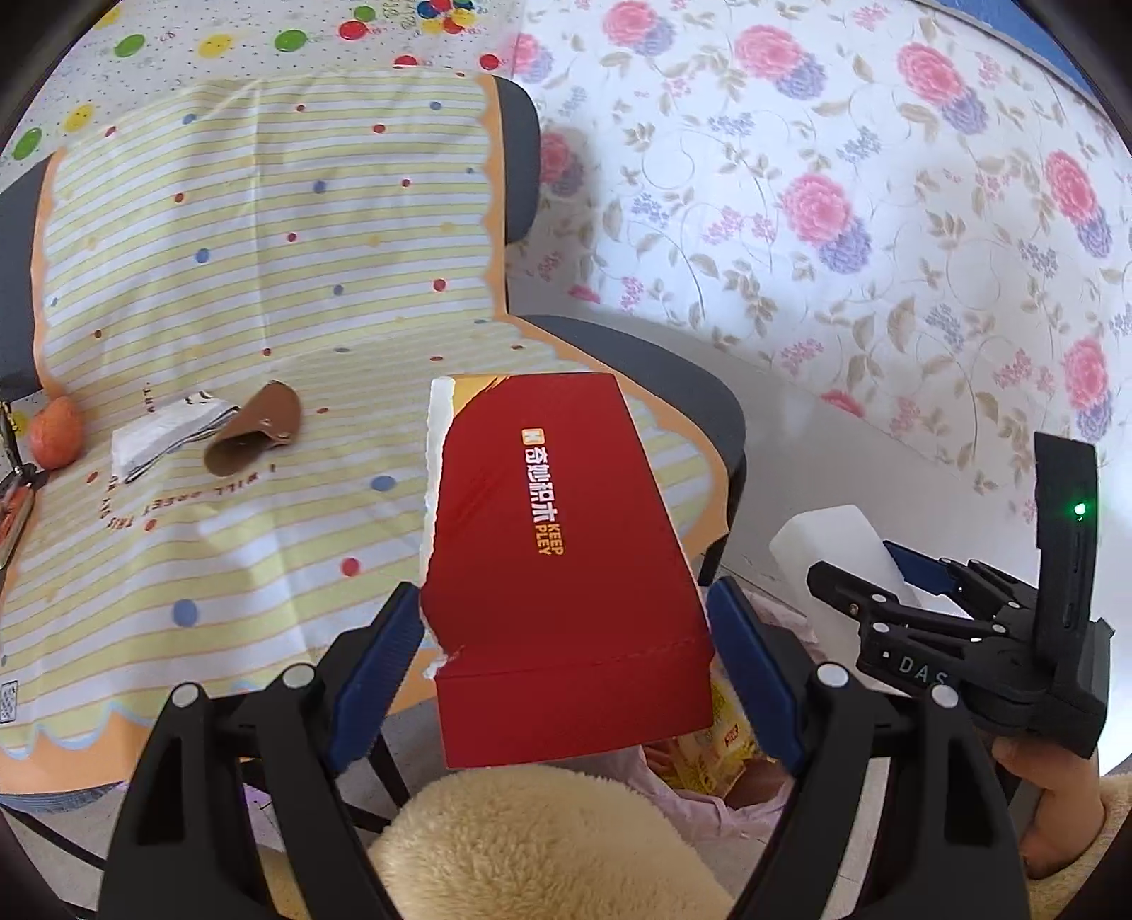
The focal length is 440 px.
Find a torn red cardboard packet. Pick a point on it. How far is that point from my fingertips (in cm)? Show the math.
Where the fingertips would meet: at (564, 591), depth ~ 13.1 cm
Torn red cardboard packet: at (559, 560), depth ~ 12.2 cm
Ahead = object depth - fingertip depth = 12.2 - 13.1 = -0.9 cm
Right of the fingertips ~ -0.1 cm
Down from the fingertips ~ -1.2 cm
Total distance = sqrt(ahead**2 + right**2 + down**2) = sqrt((-0.9)**2 + (-0.1)**2 + (-1.2)**2) = 1.5 cm
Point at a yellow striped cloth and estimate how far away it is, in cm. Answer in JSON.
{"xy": [213, 284], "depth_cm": 28.5}
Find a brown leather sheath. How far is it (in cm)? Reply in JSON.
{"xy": [255, 429], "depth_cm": 22.0}
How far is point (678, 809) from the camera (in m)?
0.258
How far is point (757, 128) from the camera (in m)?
0.434
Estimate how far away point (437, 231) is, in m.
0.426
